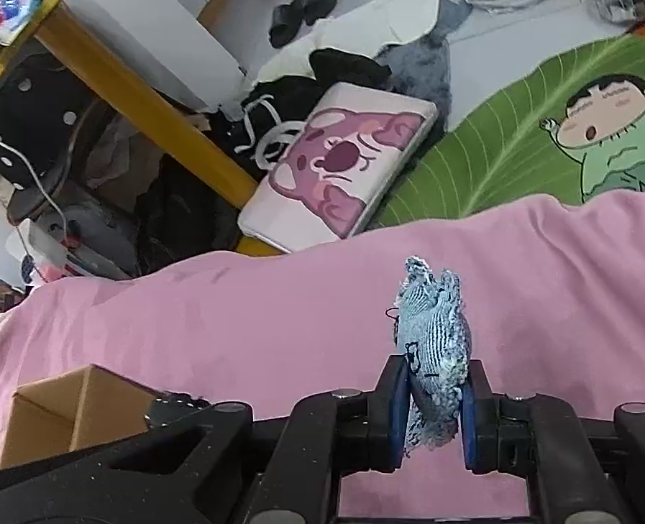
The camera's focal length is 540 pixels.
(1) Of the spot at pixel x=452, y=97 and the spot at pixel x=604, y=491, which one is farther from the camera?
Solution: The spot at pixel x=452, y=97 is further.
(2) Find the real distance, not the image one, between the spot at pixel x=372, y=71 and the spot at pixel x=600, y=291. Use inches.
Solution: Close to 43.7 inches.
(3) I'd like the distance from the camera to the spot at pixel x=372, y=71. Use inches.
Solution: Maybe 48.3 inches.
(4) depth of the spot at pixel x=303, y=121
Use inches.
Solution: It's roughly 46.0 inches from the lens.
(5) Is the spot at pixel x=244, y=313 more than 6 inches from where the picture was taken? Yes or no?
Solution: Yes.
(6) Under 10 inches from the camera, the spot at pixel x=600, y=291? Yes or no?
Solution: Yes.
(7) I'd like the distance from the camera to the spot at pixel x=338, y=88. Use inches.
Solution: Close to 45.7 inches.
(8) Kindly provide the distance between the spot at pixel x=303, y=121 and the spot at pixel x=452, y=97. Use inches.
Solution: 13.1 inches
